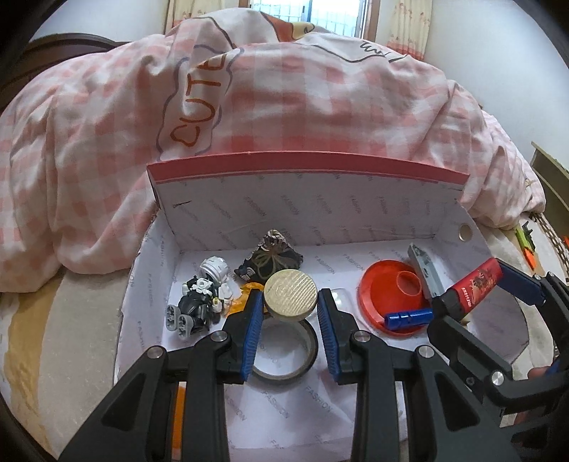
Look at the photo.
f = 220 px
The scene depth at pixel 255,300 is 11 centimetres.
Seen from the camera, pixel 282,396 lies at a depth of 11 centimetres.
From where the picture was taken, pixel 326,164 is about 14 centimetres away.
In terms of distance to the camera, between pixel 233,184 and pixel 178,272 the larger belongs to pixel 178,272.
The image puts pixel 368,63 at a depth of 14 centimetres.
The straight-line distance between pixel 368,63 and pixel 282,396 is 27 centimetres.
